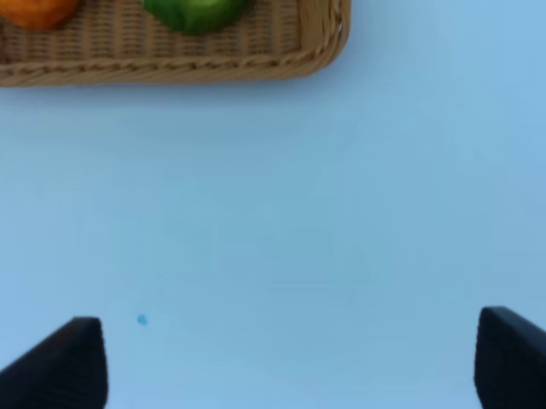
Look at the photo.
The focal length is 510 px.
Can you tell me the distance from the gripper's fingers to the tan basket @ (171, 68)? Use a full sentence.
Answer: From the fingertips, the distance to the tan basket @ (171, 68) comes to 264 mm.
